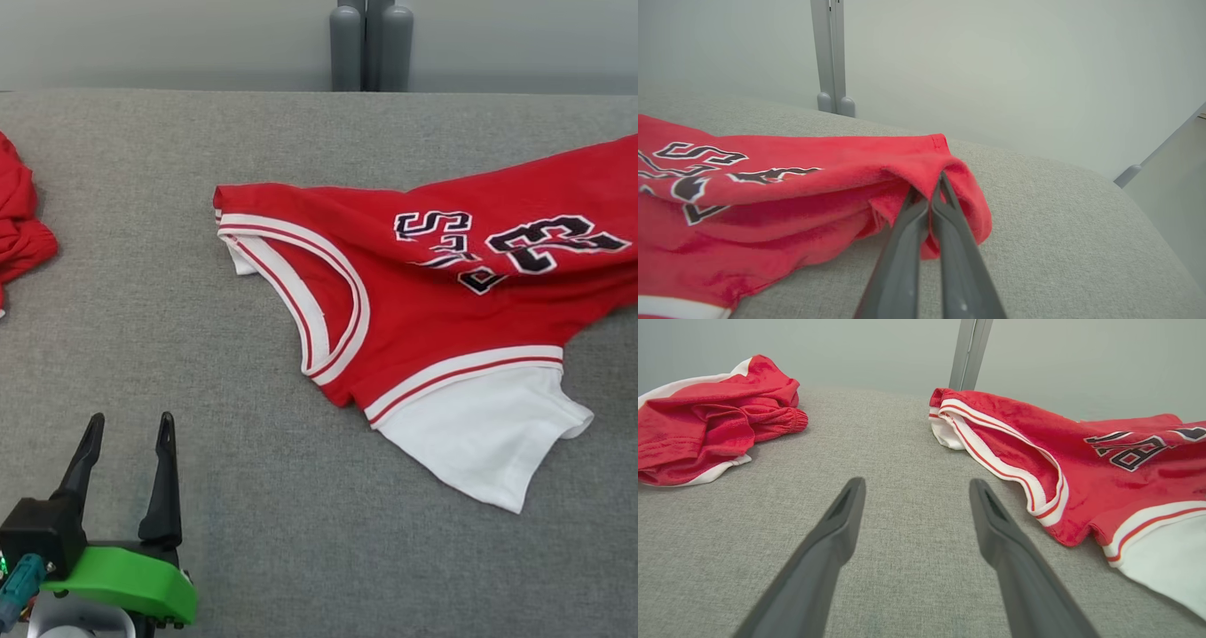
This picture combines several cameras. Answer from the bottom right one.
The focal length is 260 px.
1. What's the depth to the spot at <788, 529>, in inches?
It's about 7.4 inches away.
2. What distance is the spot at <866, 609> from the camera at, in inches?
That's 6.1 inches.
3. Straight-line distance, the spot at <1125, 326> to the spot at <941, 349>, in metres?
roughly 0.449 metres
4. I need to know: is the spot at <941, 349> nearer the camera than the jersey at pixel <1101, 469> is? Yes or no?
No
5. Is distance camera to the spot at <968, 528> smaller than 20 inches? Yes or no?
Yes
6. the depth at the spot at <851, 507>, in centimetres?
I'd estimate 8.6 centimetres.
